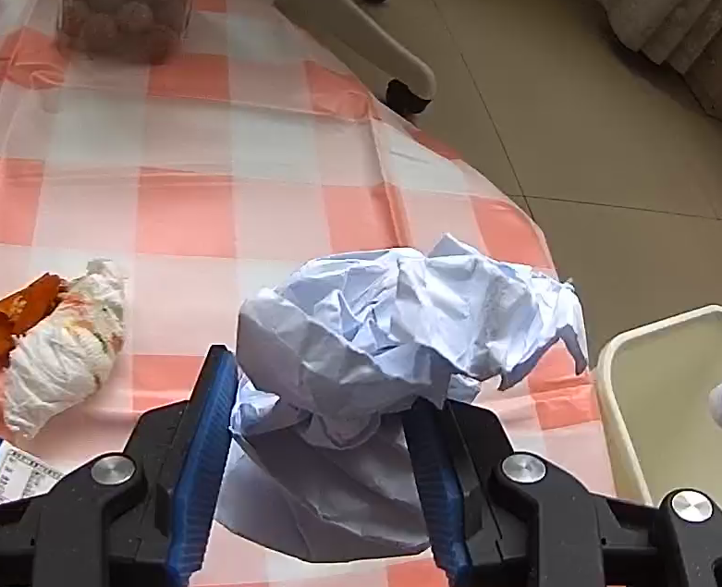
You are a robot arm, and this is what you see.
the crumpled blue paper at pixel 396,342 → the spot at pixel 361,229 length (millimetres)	251
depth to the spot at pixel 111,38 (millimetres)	327
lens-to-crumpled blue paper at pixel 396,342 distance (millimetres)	96
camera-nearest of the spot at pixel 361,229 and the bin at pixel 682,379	spot at pixel 361,229
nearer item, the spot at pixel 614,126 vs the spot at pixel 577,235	spot at pixel 577,235
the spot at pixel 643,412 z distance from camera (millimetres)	545
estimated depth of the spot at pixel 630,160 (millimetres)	1041
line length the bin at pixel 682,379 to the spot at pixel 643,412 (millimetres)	63
